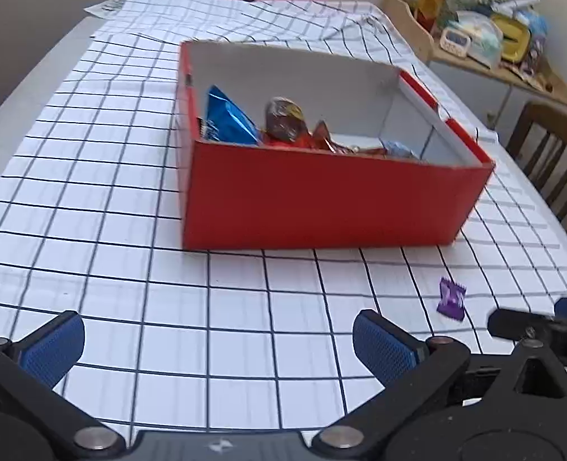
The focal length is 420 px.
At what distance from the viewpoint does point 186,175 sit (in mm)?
303

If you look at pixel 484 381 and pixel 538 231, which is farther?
pixel 538 231

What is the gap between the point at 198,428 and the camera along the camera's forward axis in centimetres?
23.9

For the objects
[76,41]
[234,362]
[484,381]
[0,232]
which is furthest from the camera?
[76,41]

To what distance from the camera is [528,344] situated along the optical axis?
0.090 metres

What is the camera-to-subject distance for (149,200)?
0.374 metres

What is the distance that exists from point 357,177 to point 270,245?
96 millimetres

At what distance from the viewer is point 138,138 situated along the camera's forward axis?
441 millimetres

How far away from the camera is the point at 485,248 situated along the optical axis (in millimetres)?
440

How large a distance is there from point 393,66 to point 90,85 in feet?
1.334

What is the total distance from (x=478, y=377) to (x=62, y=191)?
37.4cm

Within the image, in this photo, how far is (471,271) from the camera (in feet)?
1.329

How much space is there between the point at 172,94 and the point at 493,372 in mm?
531

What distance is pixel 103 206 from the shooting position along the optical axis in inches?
13.98

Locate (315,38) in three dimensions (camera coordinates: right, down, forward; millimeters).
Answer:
(81, -415, 849)

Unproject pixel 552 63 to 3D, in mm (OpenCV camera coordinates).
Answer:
(942, -540, 1131)

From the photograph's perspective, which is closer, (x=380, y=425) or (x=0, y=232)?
(x=380, y=425)
